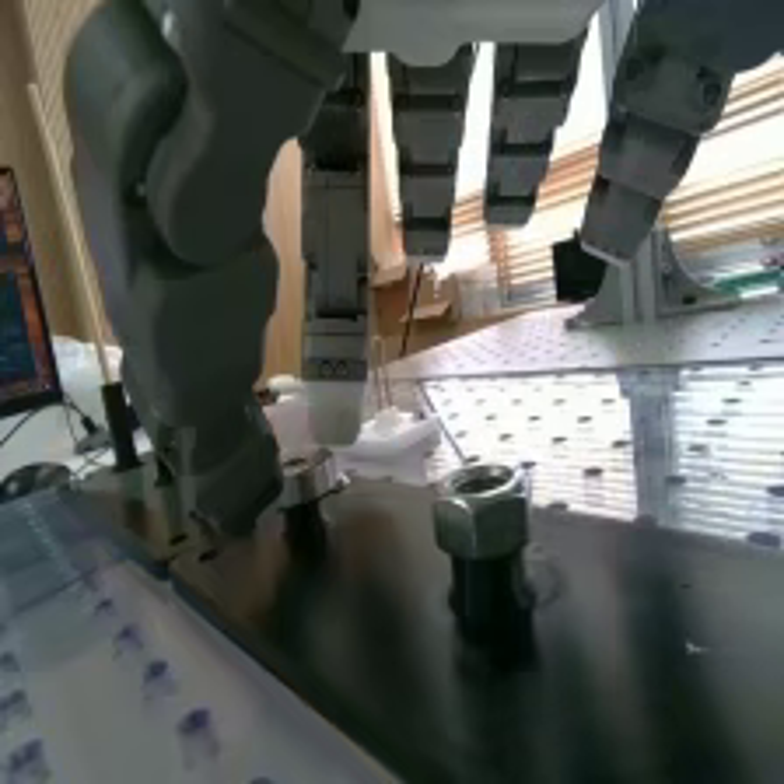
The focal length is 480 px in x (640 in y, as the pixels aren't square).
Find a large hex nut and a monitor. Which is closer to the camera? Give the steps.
Large hex nut: at (481, 512), depth ≈ 8.8 cm
Monitor: at (29, 369), depth ≈ 82.4 cm
Compare the depths: 8.8 < 82.4
Closer to the camera: large hex nut
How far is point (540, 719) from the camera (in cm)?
6.9
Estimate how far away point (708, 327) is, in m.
0.342
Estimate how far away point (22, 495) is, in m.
0.580
